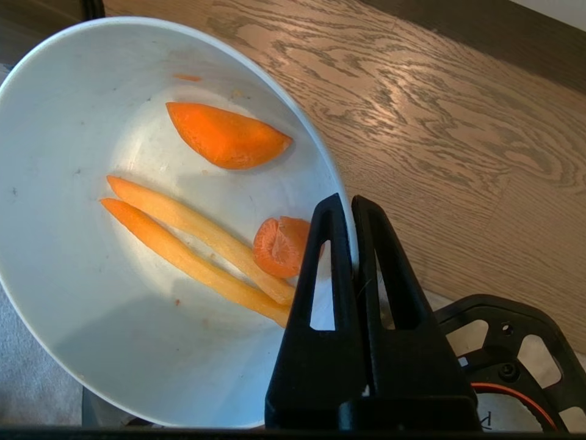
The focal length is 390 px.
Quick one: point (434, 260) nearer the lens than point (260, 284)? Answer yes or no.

No.

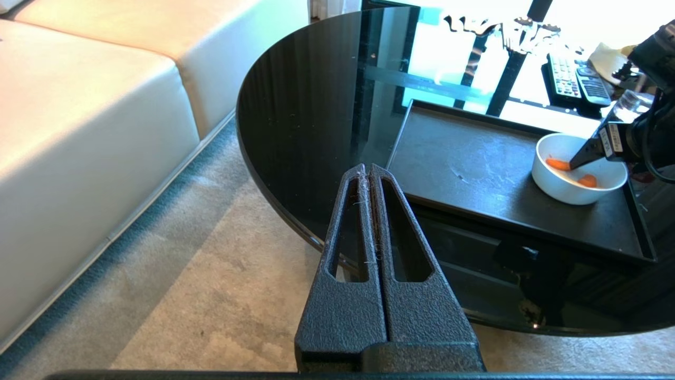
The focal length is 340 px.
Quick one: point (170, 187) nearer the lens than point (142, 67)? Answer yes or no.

No.

